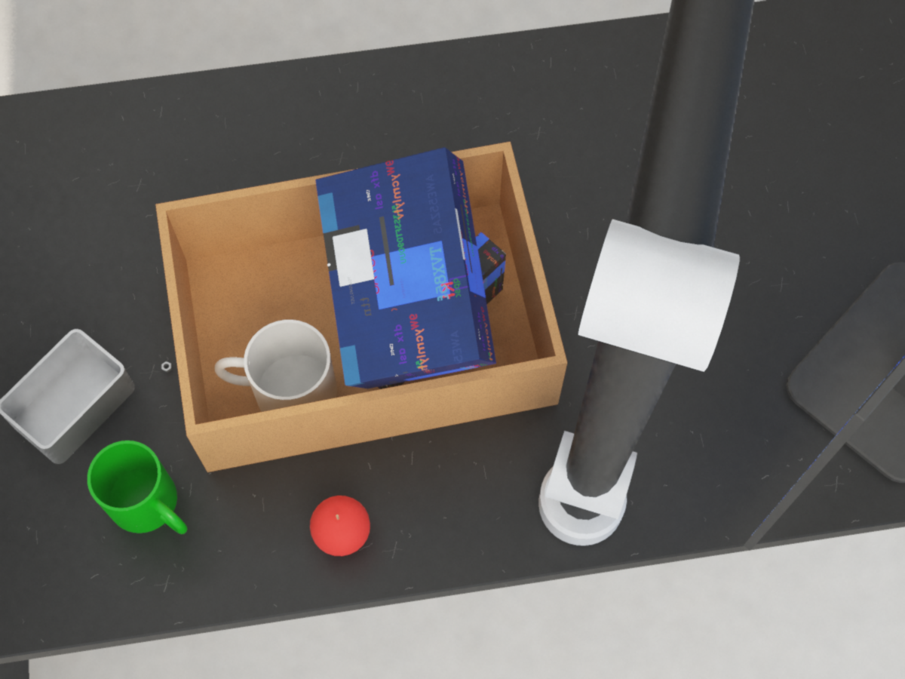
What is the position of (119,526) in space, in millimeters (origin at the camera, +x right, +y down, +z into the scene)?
(-345, 193, 1363)

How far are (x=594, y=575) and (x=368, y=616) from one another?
356 mm

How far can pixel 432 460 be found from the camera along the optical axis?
4.577ft

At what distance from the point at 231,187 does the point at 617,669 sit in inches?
37.99

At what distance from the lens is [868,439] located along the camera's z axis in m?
1.40

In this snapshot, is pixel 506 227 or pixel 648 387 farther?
pixel 506 227

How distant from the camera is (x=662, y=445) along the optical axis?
4.601 ft

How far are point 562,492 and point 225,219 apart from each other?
0.47 metres

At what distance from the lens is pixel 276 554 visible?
4.447 ft

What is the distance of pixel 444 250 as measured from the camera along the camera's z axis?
4.150 ft

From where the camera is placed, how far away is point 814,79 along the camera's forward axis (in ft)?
5.19

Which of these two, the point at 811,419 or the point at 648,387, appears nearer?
the point at 648,387

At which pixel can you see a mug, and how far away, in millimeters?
[284,366], 1429 millimeters

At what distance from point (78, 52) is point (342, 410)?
1.40 m

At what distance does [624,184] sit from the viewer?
5.005 ft

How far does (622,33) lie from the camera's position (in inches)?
63.27

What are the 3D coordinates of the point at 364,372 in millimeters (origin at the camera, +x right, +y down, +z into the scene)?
(-85, 32, 1278)

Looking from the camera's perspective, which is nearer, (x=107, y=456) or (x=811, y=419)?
(x=107, y=456)
